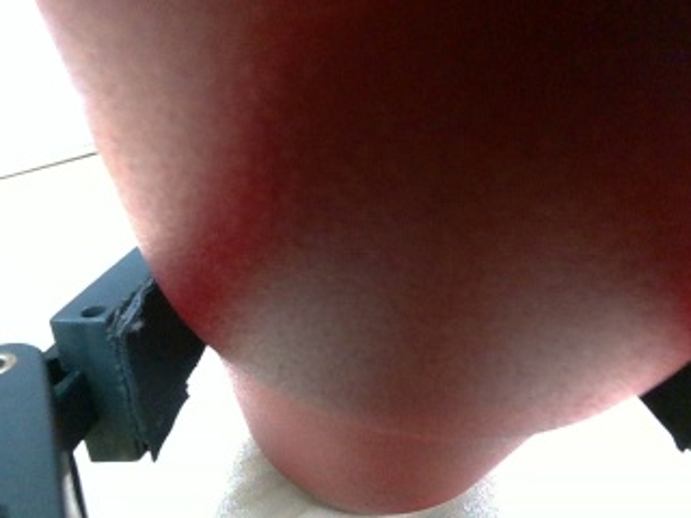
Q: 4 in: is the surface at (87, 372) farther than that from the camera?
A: No.
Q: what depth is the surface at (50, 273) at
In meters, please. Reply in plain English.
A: Measured from the camera, the surface at (50, 273) is 0.145 m away.
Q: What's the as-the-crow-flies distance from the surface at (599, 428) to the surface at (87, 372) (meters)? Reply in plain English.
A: The Euclidean distance from the surface at (599, 428) to the surface at (87, 372) measures 0.121 m.
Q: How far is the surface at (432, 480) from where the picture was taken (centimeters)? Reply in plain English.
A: The estimated depth of the surface at (432, 480) from the camera is 8.4 cm.
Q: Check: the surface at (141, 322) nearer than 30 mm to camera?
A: No.
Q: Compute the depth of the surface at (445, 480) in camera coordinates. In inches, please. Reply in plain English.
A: The z-distance from the camera to the surface at (445, 480) is 3.4 in.
